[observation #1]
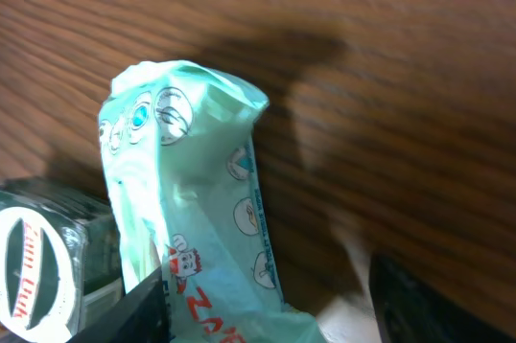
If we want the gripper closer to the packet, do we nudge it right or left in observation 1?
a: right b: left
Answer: b
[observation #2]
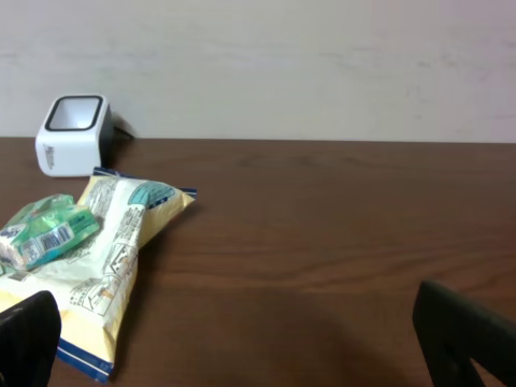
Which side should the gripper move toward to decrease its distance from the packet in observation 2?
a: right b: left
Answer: b
